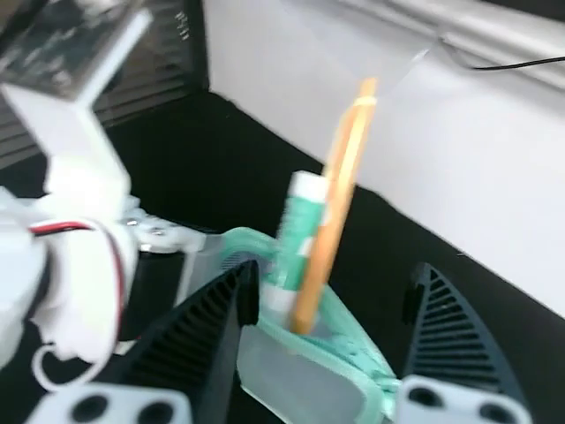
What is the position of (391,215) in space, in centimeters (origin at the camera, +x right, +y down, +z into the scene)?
(16.6, 1.5, 58.6)

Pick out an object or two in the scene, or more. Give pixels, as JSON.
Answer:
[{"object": "pouch", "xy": [296, 375]}, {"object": "glue stick", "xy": [296, 227]}]

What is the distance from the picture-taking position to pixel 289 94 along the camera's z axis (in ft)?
2.13

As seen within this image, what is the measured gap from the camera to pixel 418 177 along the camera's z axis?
1.744 feet

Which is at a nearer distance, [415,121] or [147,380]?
[147,380]

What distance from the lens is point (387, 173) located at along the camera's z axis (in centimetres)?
57.1

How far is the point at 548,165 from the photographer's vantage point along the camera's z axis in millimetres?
405

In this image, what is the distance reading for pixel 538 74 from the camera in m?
0.37

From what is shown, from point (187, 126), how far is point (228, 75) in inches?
4.89

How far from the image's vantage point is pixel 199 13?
28.53 inches

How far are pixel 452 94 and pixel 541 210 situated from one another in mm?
157

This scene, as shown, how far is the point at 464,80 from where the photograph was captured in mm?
427

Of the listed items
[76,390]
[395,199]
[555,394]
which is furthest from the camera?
[395,199]

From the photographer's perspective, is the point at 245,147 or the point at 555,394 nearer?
the point at 555,394

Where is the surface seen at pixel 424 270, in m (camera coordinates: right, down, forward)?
(0.045, 0.020, 0.123)

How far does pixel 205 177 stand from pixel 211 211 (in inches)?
3.23

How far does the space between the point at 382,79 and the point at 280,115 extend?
23.2 centimetres

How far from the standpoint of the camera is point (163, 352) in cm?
9.1
